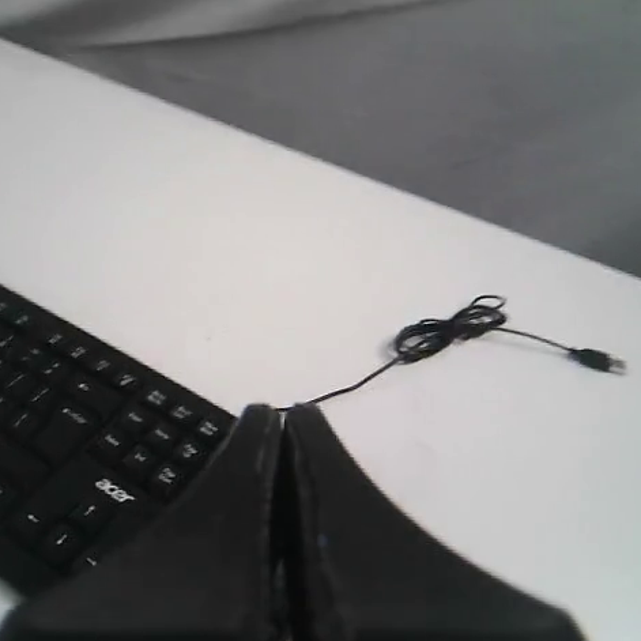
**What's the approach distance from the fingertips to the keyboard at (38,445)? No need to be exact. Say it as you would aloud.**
Nine inches.

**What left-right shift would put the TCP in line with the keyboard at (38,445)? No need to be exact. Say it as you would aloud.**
Left five inches.

